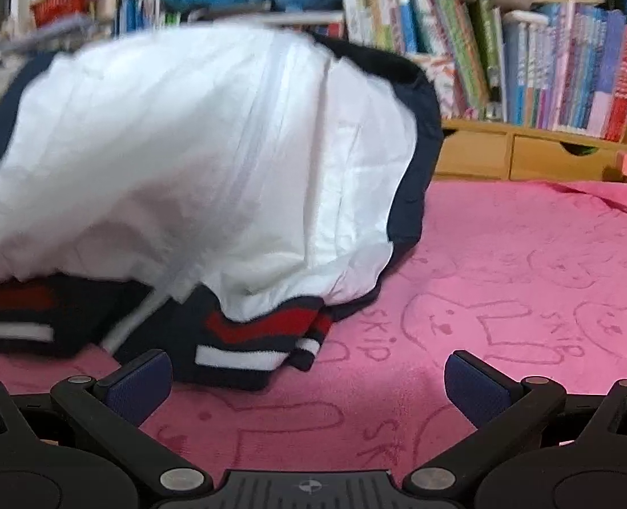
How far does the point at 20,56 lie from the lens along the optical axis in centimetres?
52.8

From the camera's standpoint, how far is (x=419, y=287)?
0.954 feet

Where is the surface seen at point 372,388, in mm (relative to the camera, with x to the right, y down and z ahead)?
(28, 65, 199)

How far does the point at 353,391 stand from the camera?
0.197m

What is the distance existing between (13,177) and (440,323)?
0.291 m

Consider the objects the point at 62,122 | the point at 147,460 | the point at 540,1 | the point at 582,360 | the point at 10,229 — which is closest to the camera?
the point at 147,460

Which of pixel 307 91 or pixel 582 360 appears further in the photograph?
pixel 307 91

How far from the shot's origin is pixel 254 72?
25.6 cm

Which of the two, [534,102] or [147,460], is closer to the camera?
[147,460]

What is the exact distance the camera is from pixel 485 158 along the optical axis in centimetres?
57.5

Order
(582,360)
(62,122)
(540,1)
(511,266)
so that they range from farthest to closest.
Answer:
(540,1), (511,266), (62,122), (582,360)

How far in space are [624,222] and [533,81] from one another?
25.0cm

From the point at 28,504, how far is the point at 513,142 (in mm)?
647

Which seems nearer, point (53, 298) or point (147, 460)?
point (147, 460)

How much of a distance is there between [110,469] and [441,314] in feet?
0.768

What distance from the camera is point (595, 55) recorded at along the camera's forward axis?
0.522 meters

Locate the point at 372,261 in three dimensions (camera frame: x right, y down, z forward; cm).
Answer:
(3.5, 0.4, 25.1)

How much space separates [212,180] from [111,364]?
4.43 inches

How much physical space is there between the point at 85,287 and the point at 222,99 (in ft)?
0.445

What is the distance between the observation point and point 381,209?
0.305m

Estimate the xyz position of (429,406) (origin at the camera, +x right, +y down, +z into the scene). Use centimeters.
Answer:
(5.4, 7.1, 18.6)

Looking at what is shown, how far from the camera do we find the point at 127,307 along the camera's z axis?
232mm

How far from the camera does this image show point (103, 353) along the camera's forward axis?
0.214 metres
